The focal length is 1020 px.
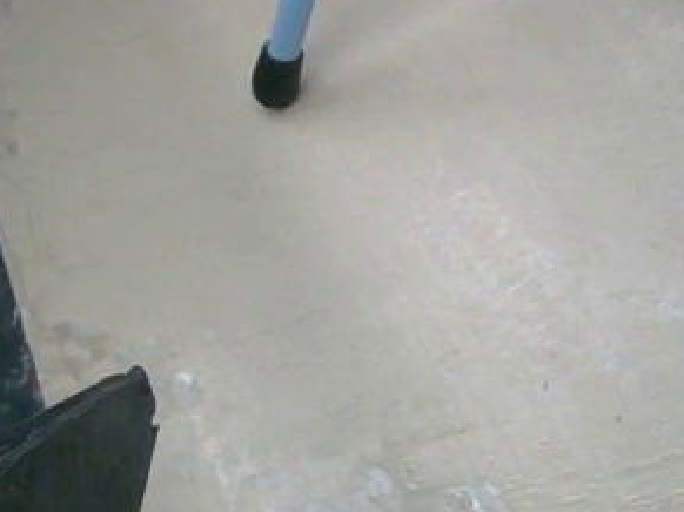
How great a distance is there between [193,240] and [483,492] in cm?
15.9

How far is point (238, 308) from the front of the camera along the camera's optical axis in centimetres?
40.3

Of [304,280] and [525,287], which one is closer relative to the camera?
[525,287]

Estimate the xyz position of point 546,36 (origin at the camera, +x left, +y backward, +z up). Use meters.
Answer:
(-0.082, -0.397, 0.088)

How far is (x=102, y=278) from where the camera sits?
43.4cm

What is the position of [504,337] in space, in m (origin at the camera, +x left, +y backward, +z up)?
(-0.057, -0.356, -0.028)

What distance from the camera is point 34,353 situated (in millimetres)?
432

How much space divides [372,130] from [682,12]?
131mm

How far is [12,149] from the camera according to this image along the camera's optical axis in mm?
483

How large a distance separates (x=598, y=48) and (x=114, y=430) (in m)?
0.300

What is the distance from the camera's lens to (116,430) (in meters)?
0.136

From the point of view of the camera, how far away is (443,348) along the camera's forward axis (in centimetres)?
36.4

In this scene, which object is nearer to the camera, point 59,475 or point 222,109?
point 59,475

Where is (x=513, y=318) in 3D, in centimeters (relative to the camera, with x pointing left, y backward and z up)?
(-6.1, -35.8, -2.2)

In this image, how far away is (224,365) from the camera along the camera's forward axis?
395 millimetres

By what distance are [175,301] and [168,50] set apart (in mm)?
125

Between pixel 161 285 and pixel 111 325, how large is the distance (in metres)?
0.025

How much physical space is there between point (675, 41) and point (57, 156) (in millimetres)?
273

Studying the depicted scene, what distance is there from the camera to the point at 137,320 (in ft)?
1.373

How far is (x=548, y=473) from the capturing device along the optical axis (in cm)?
33.3

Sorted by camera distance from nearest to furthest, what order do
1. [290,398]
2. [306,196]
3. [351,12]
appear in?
[290,398] → [306,196] → [351,12]

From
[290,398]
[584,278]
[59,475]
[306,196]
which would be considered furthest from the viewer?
[306,196]

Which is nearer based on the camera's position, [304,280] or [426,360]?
[426,360]
